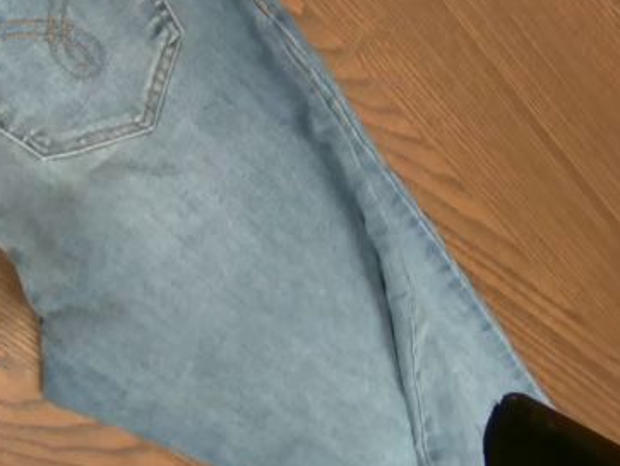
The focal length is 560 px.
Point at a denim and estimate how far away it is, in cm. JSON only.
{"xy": [64, 48], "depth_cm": 31.1}
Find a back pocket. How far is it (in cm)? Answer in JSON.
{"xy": [14, 5], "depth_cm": 29.9}
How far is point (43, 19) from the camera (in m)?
0.306
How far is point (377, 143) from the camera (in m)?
0.395
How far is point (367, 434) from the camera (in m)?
0.404
